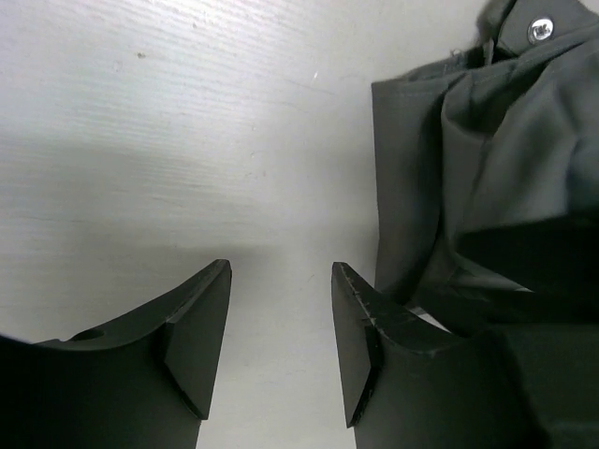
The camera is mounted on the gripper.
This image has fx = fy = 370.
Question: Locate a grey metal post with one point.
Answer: Not found.

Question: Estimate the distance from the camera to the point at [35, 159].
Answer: Approx. 14.6 cm.

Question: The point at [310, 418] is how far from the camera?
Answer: Approx. 27.3 cm.

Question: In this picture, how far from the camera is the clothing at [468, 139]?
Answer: Approx. 20.4 cm.

